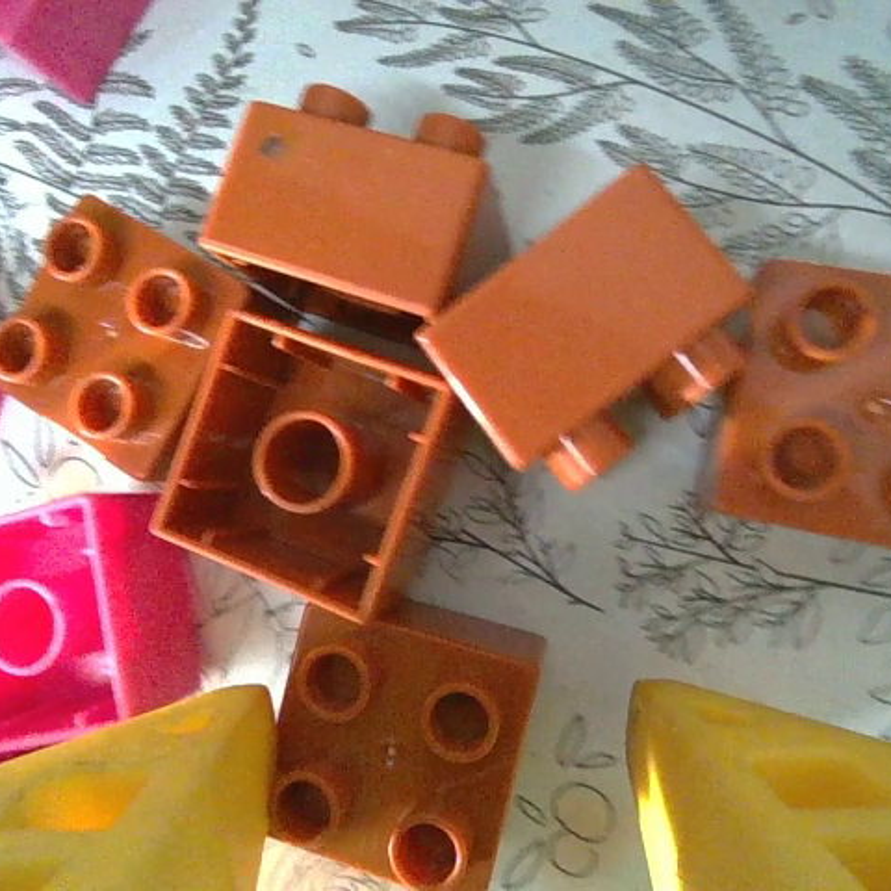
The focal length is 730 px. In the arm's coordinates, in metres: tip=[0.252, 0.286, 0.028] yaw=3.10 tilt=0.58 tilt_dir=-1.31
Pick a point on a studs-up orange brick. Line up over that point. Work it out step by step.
Studs-up orange brick: pixel (875, 418)
Going straight down, the gripper lands at: (454, 721)
Error right in the picture: about 0.051 m
Error up in the picture: about 0.036 m
Picture right, in the arm's axes = (cos(yaw), sin(yaw)) = (cos(3.10), sin(3.10)) = (-0.999, 0.042)
Picture up, in the arm's axes = (-sin(yaw), cos(yaw)) = (-0.042, -0.999)
Move = error right * picture right + error up * picture up = 0.051 * (-0.999, 0.042) + 0.036 * (-0.042, -0.999) = (-0.052, -0.034) m
Goal = tip + move = (0.252, 0.286) + (-0.052, -0.034) = (0.200, 0.252) m
Length of the move = sqrt((-0.052)^2 + (-0.034)^2) = 0.062 m
Lined up before moving (within 0.02 m)? 0.062 >= 0.02, so no
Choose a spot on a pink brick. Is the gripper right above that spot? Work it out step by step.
Pink brick: pixel (54, 607)
Going straight down, the gripper lands at: (454, 721)
Error right in the picture: about -0.054 m
Error up in the picture: about 0.015 m
Picture right, in the arm's axes = (cos(yaw), sin(yaw)) = (cos(3.10), sin(3.10)) = (-0.999, 0.042)
Picture up, in the arm's axes = (-sin(yaw), cos(yaw)) = (-0.042, -0.999)
Move = error right * picture right + error up * picture up = -0.054 * (-0.999, 0.042) + 0.015 * (-0.042, -0.999) = (0.053, -0.017) m
Goal = tip + move = (0.252, 0.286) + (0.053, -0.017) = (0.305, 0.269) m
Length of the move = sqrt(0.053^2 + (-0.017)^2) = 0.056 m
Lined up (within 0.02 m)? 0.056 >= 0.02, so no
